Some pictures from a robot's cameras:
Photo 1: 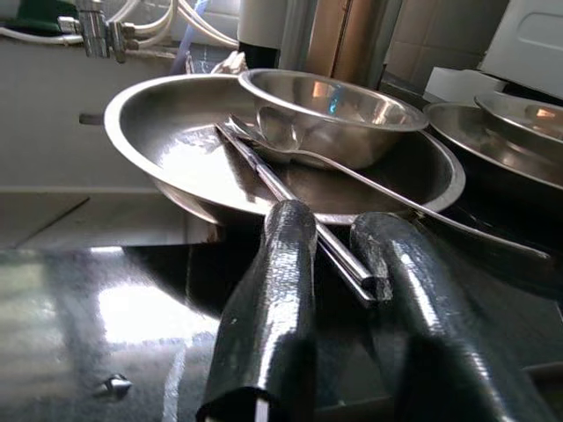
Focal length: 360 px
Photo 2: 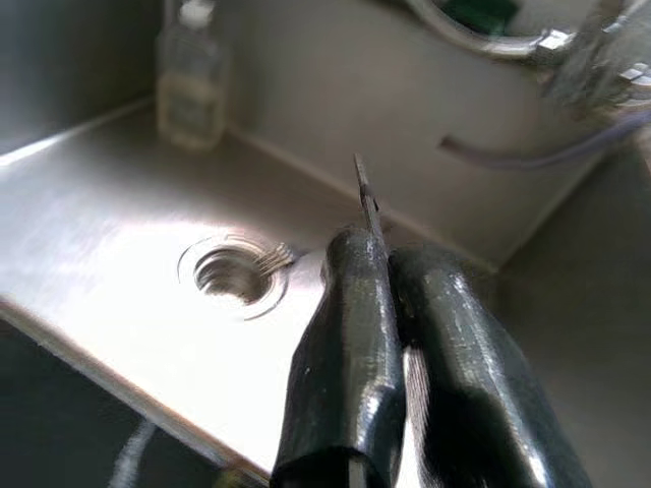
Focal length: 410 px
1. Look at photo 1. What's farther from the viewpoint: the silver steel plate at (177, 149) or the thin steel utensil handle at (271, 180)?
the silver steel plate
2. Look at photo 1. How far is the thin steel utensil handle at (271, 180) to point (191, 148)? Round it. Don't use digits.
seven centimetres
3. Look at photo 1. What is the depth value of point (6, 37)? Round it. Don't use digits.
forty-three centimetres
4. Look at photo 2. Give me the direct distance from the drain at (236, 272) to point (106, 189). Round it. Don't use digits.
seventeen centimetres
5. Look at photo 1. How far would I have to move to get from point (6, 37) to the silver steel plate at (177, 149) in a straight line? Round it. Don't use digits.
thirty-nine centimetres
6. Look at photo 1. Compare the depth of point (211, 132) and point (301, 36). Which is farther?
point (301, 36)
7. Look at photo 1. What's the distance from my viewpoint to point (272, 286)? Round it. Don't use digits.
six centimetres
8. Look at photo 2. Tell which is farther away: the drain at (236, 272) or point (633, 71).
the drain at (236, 272)
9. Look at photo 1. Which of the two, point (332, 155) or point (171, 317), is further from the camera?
point (332, 155)
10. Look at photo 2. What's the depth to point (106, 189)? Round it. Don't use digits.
forty-four centimetres
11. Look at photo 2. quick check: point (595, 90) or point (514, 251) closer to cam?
point (595, 90)
